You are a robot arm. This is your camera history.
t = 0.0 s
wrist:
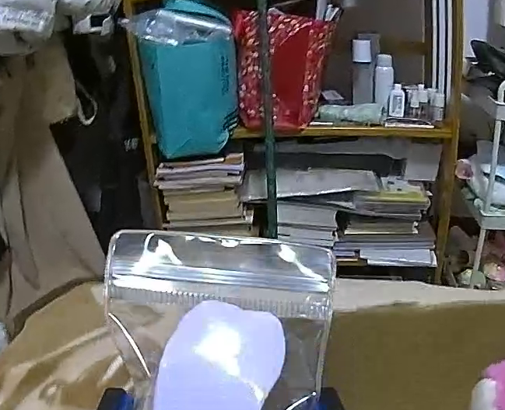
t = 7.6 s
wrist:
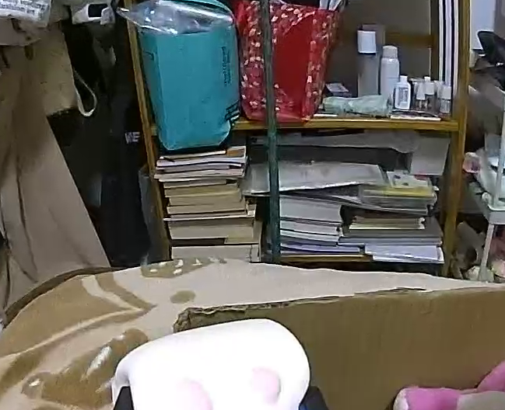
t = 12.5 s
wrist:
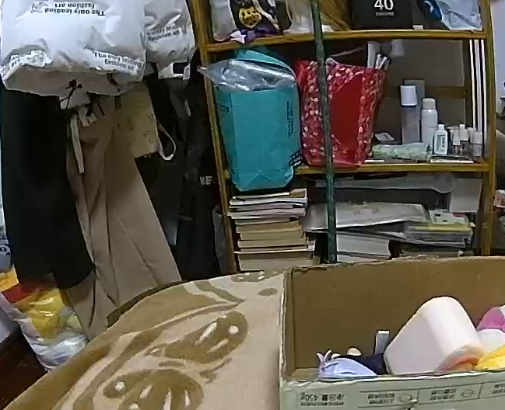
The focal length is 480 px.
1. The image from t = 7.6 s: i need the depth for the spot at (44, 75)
approximately 926 mm
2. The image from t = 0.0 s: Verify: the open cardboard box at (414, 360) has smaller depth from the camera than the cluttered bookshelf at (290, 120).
yes
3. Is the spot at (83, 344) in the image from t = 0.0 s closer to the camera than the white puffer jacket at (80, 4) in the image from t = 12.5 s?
yes
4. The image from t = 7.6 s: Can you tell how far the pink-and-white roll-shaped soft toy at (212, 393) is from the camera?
approximately 102 mm
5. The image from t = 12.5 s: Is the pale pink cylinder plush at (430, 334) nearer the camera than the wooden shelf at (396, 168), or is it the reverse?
the pale pink cylinder plush
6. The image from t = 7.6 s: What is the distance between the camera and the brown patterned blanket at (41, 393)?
approximately 344 mm
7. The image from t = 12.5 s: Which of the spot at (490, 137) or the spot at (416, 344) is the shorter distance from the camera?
the spot at (416, 344)
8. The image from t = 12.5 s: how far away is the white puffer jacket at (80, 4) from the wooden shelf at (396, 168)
approximately 795 mm
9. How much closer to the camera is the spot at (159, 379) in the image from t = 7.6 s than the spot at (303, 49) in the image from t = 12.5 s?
1029 mm
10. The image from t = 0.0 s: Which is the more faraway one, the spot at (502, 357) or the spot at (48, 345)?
the spot at (48, 345)
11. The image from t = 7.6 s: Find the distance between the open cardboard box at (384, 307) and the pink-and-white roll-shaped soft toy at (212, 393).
approximately 161 mm
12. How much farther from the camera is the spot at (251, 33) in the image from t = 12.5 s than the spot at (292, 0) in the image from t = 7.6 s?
188 mm
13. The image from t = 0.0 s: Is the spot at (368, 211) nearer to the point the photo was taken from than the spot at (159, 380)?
no
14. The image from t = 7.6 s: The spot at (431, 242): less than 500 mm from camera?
no
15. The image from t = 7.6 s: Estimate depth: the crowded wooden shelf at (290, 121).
approximately 997 mm
